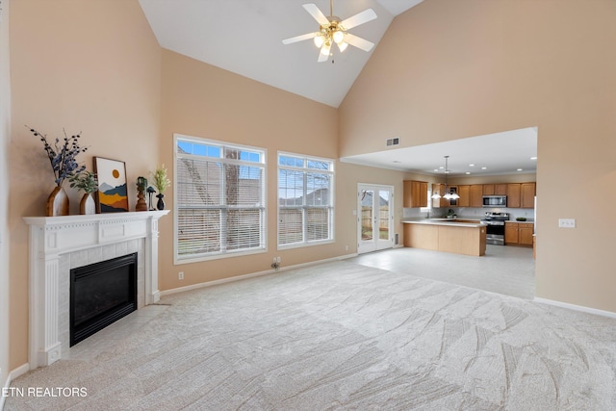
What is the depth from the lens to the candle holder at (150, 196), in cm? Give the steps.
Opposite edges: (150, 185), (153, 210)
Real span parallel to the image plane: about 35.7 cm
Apparent span = sqrt((153 - 150)^2 + (210 - 185)^2) = 25 px
Focal length: about 270 px
Depth = focal length * real span / apparent span = 270 * 35.7 / 25 = 385.6 cm
